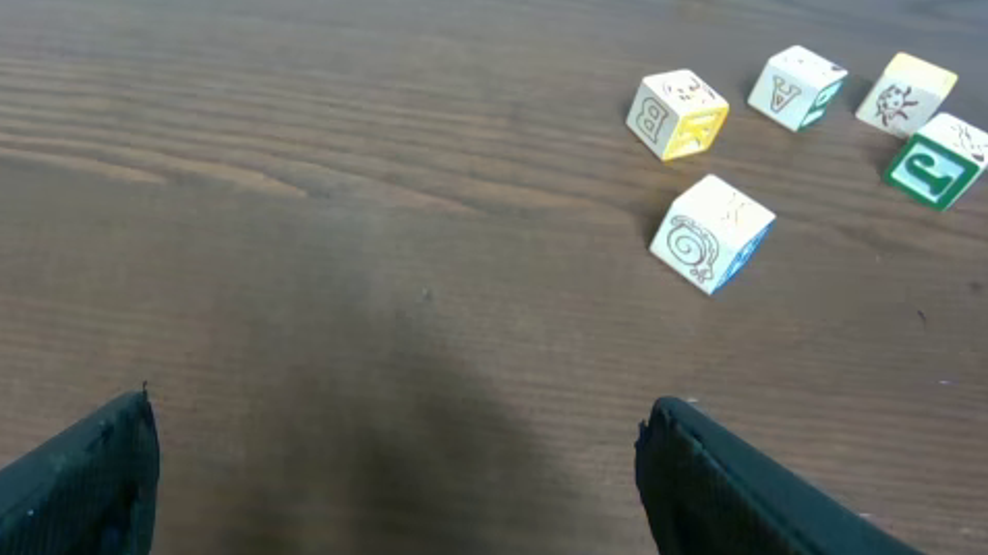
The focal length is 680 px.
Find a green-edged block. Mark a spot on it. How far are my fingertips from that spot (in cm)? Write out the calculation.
Where the fingertips would meet: pixel (394, 434), depth ≈ 9.5 cm
Green-edged block: pixel (931, 172), depth ≈ 31.3 cm
Forward = object depth - fingertip depth = 31.3 - 9.5 = 21.8 cm
Right of the fingertips ≈ 25.0 cm
Down from the fingertips ≈ -4.5 cm
Total distance = √(forward² + right² + down²) = √(21.8² + 25.0² + (-4.5)²) = 33.5 cm
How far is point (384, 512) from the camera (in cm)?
19.8
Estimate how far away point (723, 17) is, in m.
0.44
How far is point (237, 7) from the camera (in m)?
0.40
